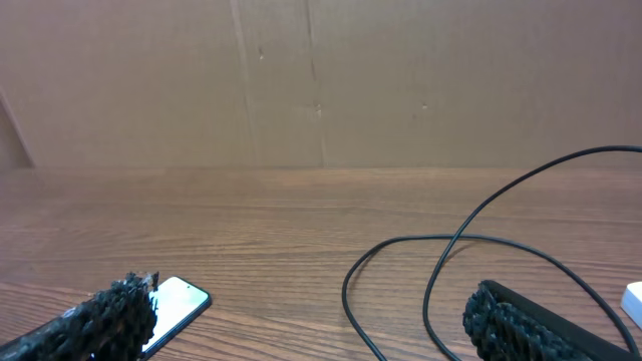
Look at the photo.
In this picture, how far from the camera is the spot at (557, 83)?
Maybe 0.505 meters.
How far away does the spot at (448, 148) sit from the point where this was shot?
Its depth is about 0.586 meters.
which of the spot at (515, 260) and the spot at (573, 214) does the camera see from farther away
It's the spot at (573, 214).
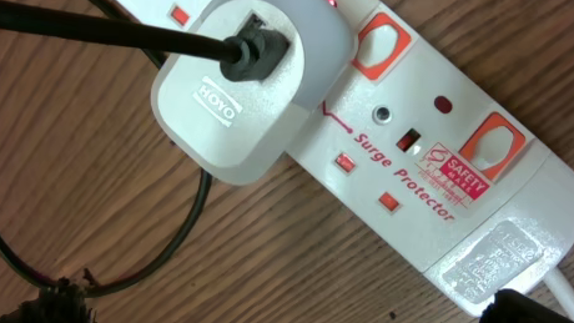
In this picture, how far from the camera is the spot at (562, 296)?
Maybe 0.154 meters.
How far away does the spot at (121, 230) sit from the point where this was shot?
Its depth is about 0.221 meters.
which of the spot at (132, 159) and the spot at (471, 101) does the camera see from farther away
It's the spot at (132, 159).
